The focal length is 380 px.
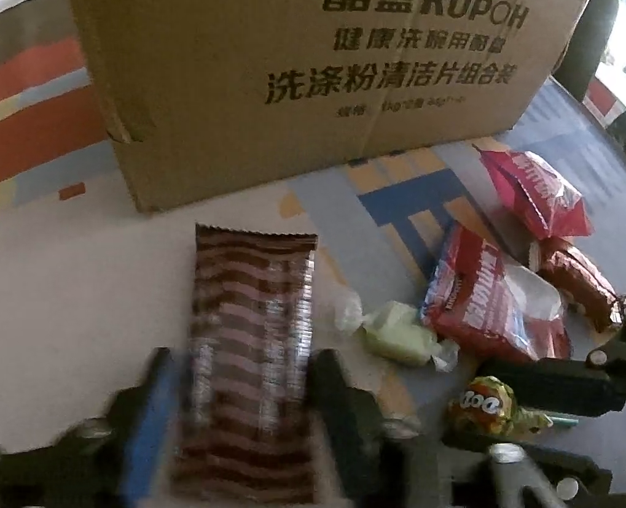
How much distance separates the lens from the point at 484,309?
0.131 m

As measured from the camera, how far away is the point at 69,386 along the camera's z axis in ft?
0.349

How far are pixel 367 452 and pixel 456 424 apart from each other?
0.191 ft

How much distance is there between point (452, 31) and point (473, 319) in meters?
0.107

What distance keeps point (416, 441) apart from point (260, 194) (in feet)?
0.383

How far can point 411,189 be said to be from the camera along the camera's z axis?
176mm

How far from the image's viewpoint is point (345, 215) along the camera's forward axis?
162 mm

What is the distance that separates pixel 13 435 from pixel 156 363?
0.223 ft

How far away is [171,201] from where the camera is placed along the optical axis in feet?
0.463

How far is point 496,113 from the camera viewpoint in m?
0.189

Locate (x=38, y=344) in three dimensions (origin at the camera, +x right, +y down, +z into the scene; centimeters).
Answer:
(-10.1, 3.4, 11.1)

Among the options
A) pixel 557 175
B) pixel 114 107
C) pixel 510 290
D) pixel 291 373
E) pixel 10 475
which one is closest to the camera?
pixel 10 475

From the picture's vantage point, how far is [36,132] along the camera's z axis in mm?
162

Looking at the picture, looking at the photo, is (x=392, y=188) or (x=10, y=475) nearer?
(x=10, y=475)

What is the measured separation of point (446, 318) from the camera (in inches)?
5.05

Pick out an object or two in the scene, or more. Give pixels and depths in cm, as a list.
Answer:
- cardboard box (309, 30): 9.9 cm
- brown striped bar (249, 355): 11.7 cm

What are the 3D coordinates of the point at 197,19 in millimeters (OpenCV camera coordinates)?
(-27, -61, 80)

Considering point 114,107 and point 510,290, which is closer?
point 114,107
